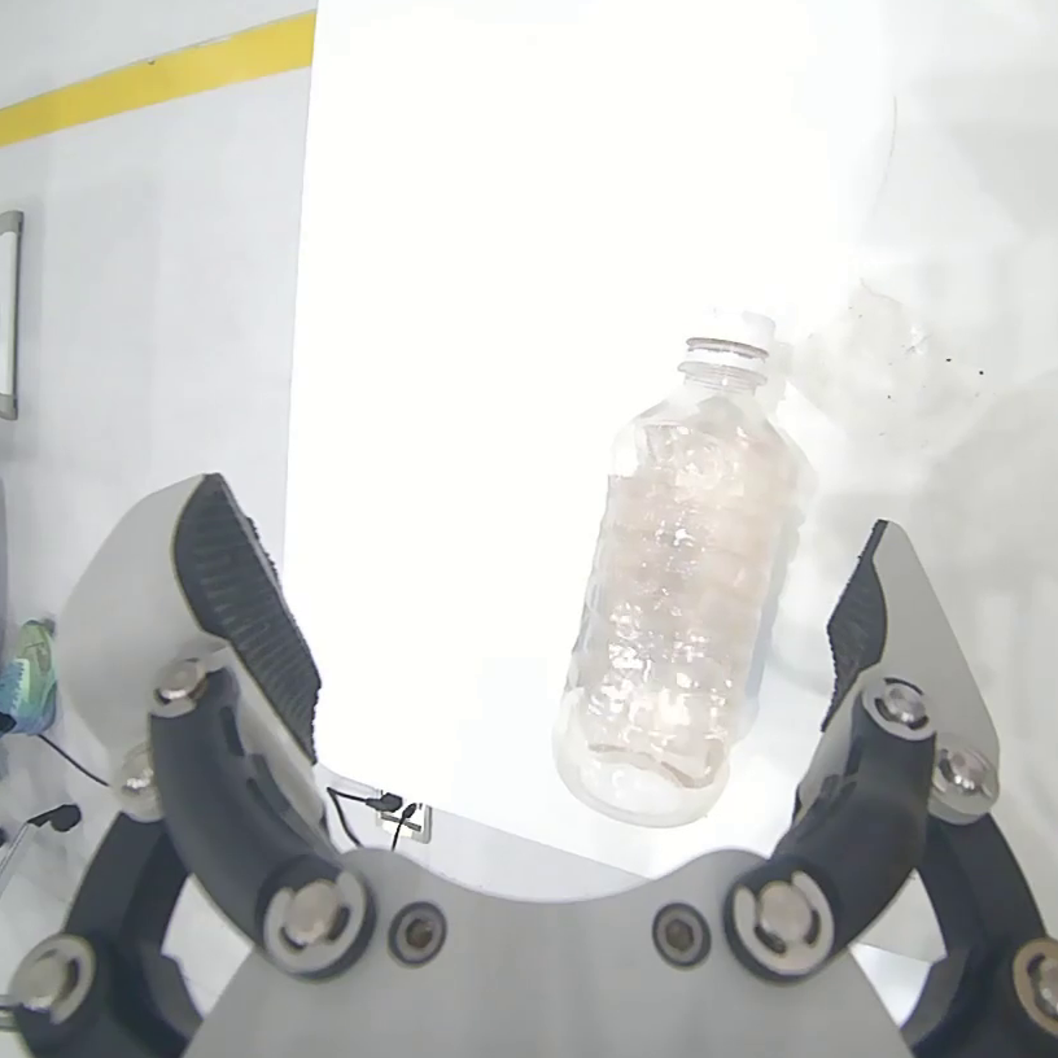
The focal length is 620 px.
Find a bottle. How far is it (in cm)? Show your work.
Pixel: (702, 484)
Endpoints: (631, 821), (737, 314)
Size in the image = √((737 - 631)² + (821 - 314)²) = 518 px
Real size ≈ 18.0 cm
Depth = focal length · real size / size in the image = 620 · 18.0 / 518 = 21.5 cm
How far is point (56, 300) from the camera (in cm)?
131.5
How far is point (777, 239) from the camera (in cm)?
24.4
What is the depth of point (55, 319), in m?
1.320
